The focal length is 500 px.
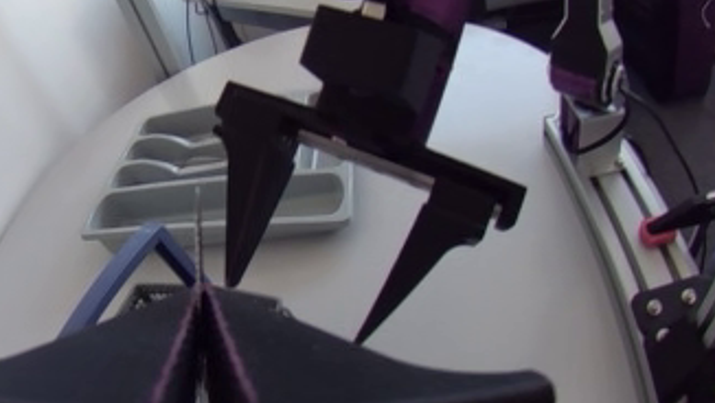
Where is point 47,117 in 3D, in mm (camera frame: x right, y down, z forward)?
(-655, -180, 901)

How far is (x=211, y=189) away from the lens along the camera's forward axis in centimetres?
62.8

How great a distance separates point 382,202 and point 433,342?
0.667 feet

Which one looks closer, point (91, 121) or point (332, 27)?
point (332, 27)

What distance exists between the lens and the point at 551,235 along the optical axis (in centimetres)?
51.6

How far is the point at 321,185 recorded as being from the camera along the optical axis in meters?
0.619

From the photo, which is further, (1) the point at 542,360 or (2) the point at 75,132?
(2) the point at 75,132

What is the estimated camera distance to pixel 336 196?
0.622m

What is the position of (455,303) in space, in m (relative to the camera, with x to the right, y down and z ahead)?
(0.101, 0.100, 0.484)

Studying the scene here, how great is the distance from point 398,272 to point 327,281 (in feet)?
1.035

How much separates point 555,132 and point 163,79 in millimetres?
854

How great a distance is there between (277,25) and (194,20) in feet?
1.331

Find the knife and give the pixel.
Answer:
[198,244]

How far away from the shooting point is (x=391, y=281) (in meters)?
0.231

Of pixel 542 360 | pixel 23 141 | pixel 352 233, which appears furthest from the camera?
pixel 23 141

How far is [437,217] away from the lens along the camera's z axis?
0.738 feet

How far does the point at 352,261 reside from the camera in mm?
549

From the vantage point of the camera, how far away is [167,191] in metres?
0.634
